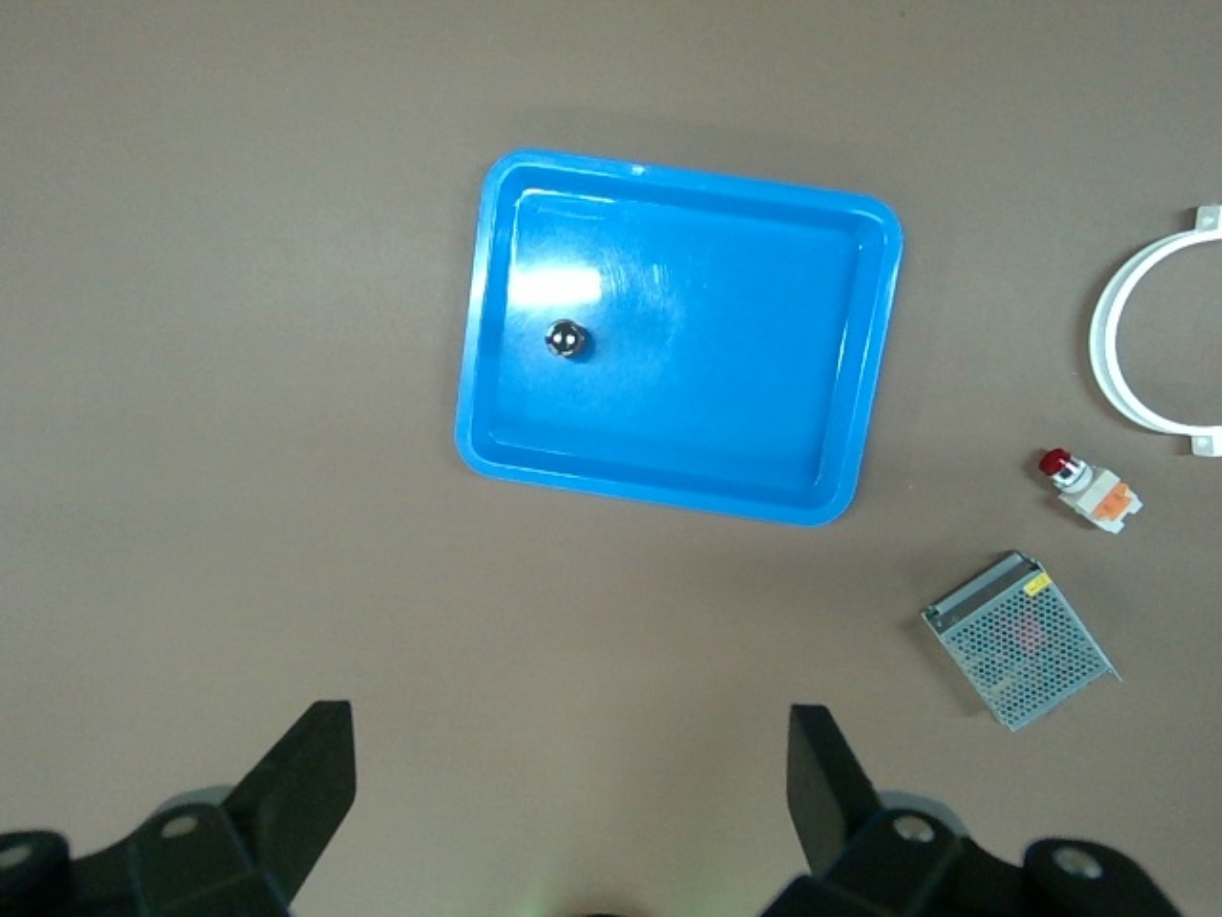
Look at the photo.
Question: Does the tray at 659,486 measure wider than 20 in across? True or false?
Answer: false

